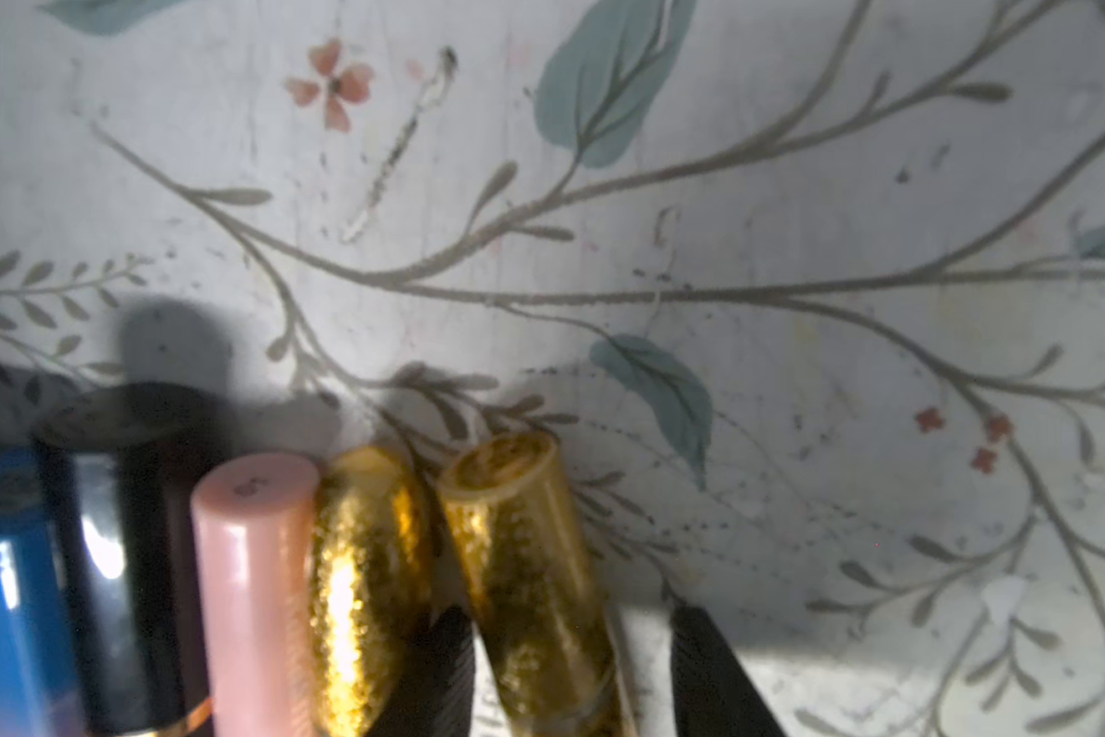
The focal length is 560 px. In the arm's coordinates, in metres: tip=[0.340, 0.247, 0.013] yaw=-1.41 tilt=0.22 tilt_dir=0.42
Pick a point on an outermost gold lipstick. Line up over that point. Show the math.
Outermost gold lipstick: pixel (533, 569)
Going straight down, the gripper lands at: (584, 642)
Gap right in the image ≈ -0.007 m
Gap up in the image ≈ 0.022 m
Image right, in the arm's axes = (cos(yaw), sin(yaw)) = (cos(-1.41), sin(-1.41)) = (0.160, -0.987)
Image up, in the arm's axes = (-sin(yaw), cos(yaw)) = (0.987, 0.160)
Move = gap right × image right + gap up × image up = -0.007 × (0.160, -0.987) + 0.022 × (0.987, 0.160) = (0.021, 0.010) m
New position = tip + move = (0.340, 0.247) + (0.021, 0.010) = (0.361, 0.257) m
Length of the move = √(0.021² + 0.010²) = 0.023 m
Lined up before moving (within 0.02 m)? 0.023 ≥ 0.02, so no
